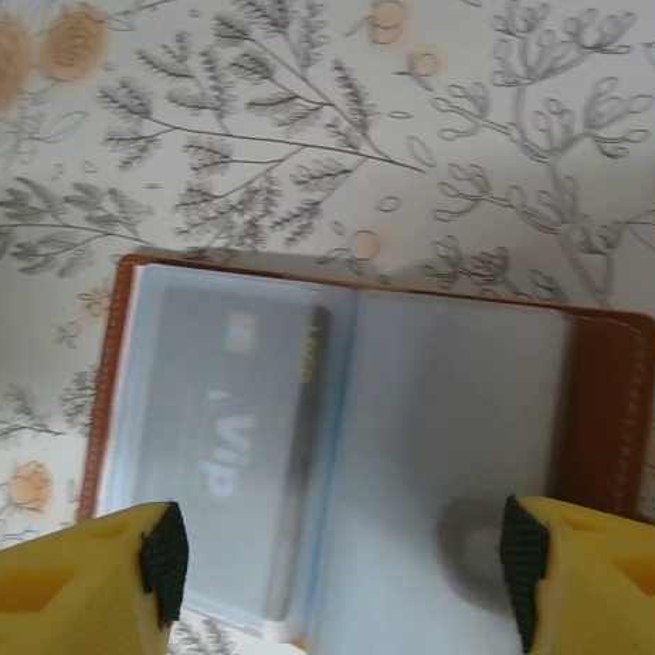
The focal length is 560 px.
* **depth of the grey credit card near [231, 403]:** 15.4 cm
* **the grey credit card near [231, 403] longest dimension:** 8.4 cm
